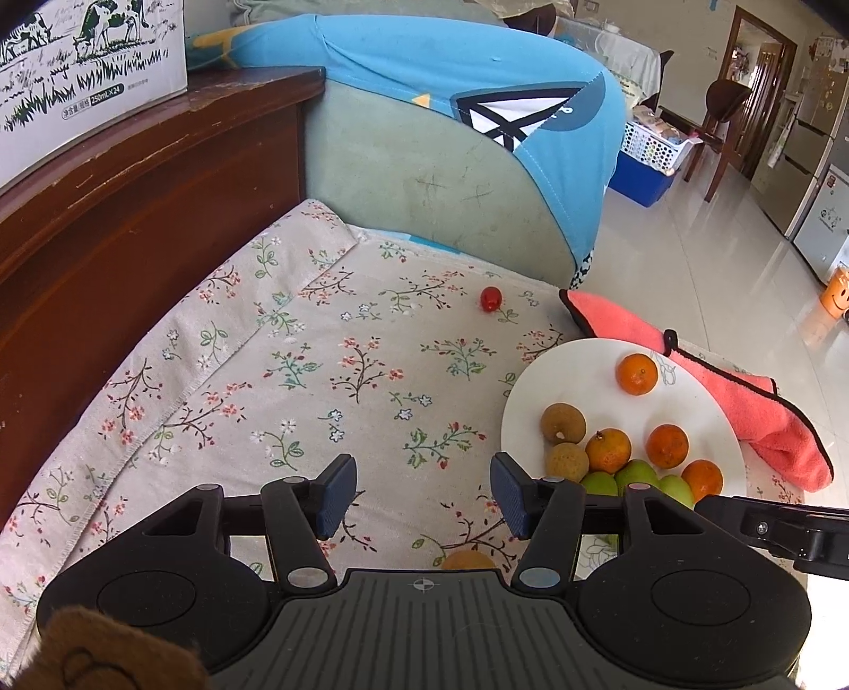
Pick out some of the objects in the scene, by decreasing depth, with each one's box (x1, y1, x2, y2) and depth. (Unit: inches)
- blue plastic bin: [609, 151, 677, 208]; 54.4 in
- white plastic basket: [621, 121, 694, 174]; 49.6 in
- red cherry tomato: [480, 286, 503, 313]; 13.6 in
- white plate: [501, 339, 747, 496]; 11.3 in
- blue cloth: [187, 15, 626, 265]; 10.6 in
- orange fruit: [616, 353, 659, 396]; 10.5 in
- brown round fruit: [540, 402, 586, 444]; 9.3 in
- orange fruit: [646, 424, 689, 470]; 9.0 in
- orange fruit: [585, 428, 632, 474]; 8.7 in
- brown round fruit: [545, 443, 590, 482]; 8.6 in
- green fruit: [614, 460, 659, 496]; 8.4 in
- orange fruit: [681, 459, 723, 503]; 8.3 in
- green fruit: [658, 475, 695, 510]; 8.3 in
- green fruit: [581, 471, 618, 496]; 8.3 in
- orange fruit: [440, 550, 496, 570]; 7.2 in

